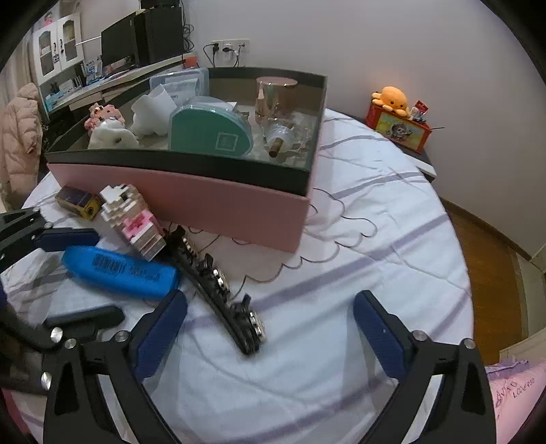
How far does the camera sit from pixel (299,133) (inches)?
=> 7.7 inches
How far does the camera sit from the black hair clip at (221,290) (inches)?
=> 4.1 inches
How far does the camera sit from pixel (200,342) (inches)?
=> 3.7 inches
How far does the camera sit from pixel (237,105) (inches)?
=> 10.0 inches
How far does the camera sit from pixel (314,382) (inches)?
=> 3.3 inches
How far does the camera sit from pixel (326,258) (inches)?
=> 4.9 inches
